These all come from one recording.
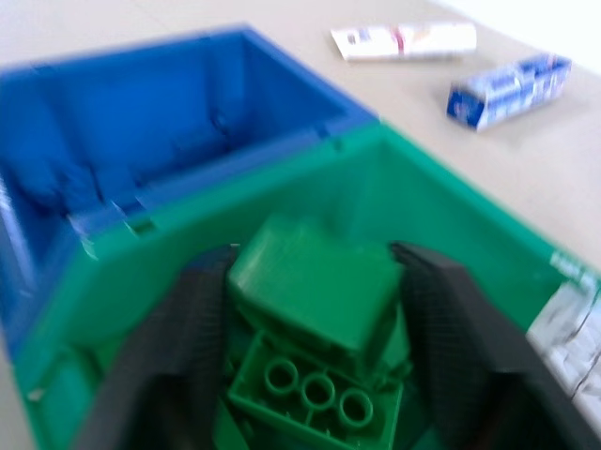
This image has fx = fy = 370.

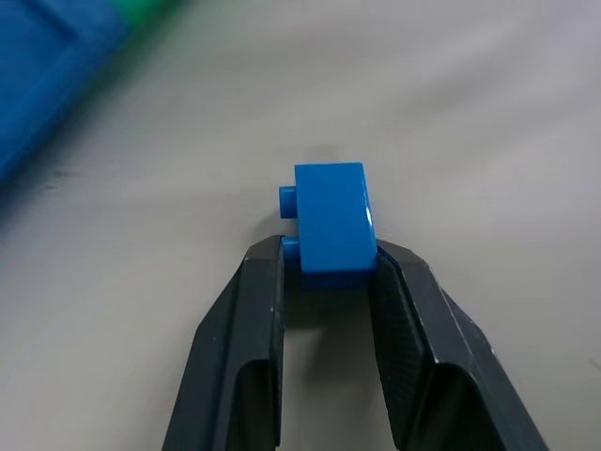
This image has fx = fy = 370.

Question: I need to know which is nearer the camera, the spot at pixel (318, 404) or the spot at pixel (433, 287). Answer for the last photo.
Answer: the spot at pixel (433, 287)

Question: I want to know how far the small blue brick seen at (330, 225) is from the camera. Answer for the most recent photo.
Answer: 8.7 centimeters

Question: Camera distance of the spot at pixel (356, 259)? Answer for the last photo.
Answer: 8.3 centimeters

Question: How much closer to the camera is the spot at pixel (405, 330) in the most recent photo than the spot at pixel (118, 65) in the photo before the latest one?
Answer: 13.3 centimeters

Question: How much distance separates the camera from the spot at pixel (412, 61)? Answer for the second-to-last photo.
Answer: 41.0 centimeters

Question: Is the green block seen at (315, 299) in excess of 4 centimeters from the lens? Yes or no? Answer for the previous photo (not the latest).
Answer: yes

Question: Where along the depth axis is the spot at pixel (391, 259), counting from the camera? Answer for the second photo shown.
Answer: 7.8 centimeters

